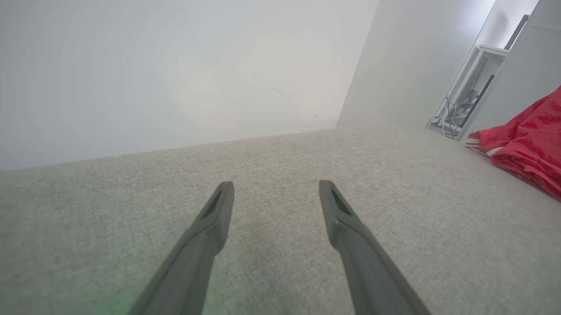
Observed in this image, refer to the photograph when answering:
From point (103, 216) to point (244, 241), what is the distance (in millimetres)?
80

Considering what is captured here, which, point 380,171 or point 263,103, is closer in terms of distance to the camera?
point 380,171

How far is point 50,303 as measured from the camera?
78 millimetres

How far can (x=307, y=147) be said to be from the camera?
0.220m

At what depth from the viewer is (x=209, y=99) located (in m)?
0.374

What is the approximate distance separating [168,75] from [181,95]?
37mm

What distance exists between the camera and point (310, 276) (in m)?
0.104

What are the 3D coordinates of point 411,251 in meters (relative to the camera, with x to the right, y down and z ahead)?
(0.078, 0.058, 0.125)

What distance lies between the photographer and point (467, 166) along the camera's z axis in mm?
244

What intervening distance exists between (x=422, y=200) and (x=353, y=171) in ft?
0.183

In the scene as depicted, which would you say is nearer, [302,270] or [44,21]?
[302,270]

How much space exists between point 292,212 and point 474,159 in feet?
0.896

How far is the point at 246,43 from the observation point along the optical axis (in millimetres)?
363

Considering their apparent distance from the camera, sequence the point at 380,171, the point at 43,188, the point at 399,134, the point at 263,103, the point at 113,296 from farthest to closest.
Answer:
1. the point at 263,103
2. the point at 399,134
3. the point at 380,171
4. the point at 43,188
5. the point at 113,296

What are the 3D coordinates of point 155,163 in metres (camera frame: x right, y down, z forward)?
(-0.094, 0.009, 0.163)

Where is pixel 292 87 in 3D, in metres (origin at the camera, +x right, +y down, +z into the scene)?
(0.029, -0.143, 0.473)

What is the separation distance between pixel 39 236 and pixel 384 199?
0.207 m

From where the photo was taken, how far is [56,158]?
28.1 cm

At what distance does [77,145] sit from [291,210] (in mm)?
329

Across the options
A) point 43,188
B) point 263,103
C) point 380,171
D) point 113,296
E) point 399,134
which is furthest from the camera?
point 263,103

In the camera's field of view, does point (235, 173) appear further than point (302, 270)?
Yes

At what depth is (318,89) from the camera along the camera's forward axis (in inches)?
20.60

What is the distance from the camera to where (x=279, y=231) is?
0.123 metres
